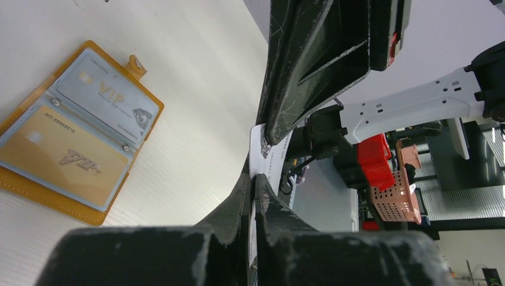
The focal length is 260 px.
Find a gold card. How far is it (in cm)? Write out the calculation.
Position in the image: (51, 152)
Edges: (49, 187), (79, 127)
Apparent span = sqrt((79 - 49)^2 + (187 - 127)^2) = 67 px
Actual span: about 5.7 cm
Depth = focal length * actual span / apparent span = 260 * 5.7 / 67 = 22.1 cm
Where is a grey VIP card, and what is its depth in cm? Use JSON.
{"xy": [95, 86], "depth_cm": 25.1}
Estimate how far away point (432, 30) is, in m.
0.585
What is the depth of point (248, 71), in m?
0.529
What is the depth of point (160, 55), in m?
0.343
